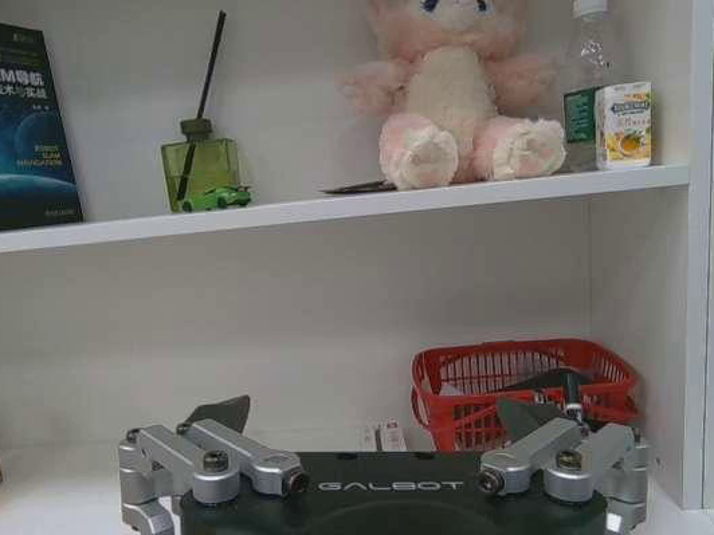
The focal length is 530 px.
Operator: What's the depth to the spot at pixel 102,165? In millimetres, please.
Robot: around 724 millimetres
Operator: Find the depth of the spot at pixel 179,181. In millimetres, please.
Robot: around 690 millimetres
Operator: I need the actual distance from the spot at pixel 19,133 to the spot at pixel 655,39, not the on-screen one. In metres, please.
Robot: around 0.720 metres
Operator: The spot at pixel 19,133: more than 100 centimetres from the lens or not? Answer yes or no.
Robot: no
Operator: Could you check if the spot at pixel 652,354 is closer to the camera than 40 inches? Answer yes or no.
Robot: yes
